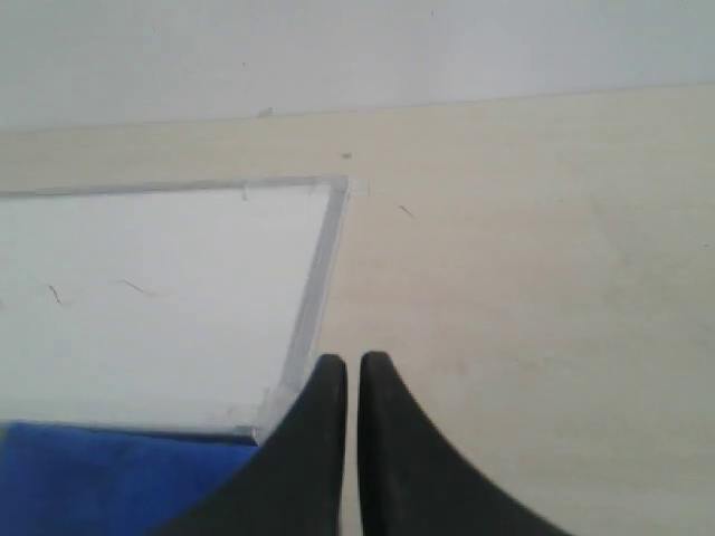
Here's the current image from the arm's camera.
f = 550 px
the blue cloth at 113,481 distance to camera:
27.2 centimeters.
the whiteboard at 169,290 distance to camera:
44.1 centimeters.
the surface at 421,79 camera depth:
64.5 centimeters.
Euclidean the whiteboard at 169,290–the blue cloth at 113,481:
18.9 centimeters.
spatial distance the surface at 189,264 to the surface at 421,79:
35.1 centimeters.
